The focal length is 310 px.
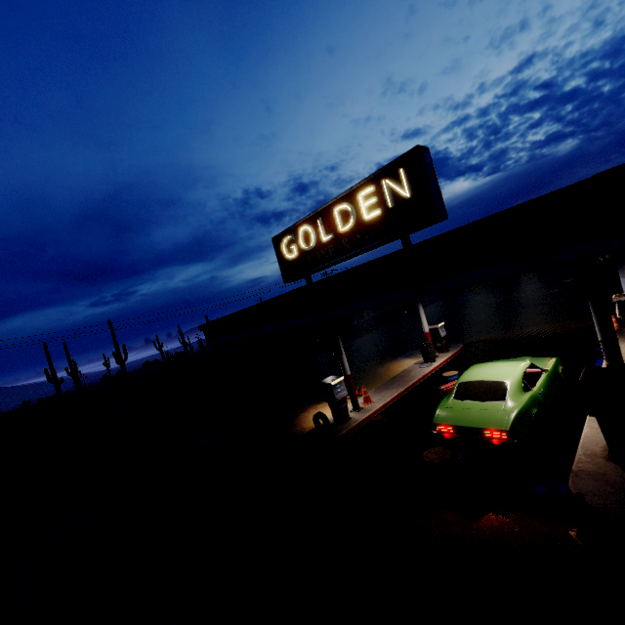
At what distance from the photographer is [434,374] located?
13.9 m

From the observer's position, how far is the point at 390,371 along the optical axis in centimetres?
1625

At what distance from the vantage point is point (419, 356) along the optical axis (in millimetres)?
17625

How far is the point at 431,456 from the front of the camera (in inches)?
303

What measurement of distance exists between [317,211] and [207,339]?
225 inches

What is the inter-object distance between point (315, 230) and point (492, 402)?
616 cm

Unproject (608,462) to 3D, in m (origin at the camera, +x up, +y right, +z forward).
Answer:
(-2.68, 5.31, 5.59)

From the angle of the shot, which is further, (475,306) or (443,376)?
(475,306)

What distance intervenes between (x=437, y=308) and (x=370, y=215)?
95.2ft

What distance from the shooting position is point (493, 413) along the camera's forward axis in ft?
22.4

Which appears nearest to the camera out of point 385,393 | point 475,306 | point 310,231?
point 310,231

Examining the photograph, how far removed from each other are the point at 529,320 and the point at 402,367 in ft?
28.7

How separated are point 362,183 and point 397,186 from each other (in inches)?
36.7

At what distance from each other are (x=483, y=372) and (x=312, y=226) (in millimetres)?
6028

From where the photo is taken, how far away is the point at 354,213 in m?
7.76

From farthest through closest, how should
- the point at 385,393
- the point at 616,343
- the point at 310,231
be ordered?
the point at 385,393 > the point at 310,231 > the point at 616,343

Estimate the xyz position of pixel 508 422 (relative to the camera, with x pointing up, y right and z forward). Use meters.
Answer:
(-2.26, 4.02, 6.42)

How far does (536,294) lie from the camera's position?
25.4 meters

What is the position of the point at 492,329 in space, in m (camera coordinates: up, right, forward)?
(-1.04, 10.94, 18.97)

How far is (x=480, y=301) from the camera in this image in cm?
2986

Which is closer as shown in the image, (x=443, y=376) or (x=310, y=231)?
(x=310, y=231)

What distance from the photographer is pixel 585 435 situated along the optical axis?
21.4ft
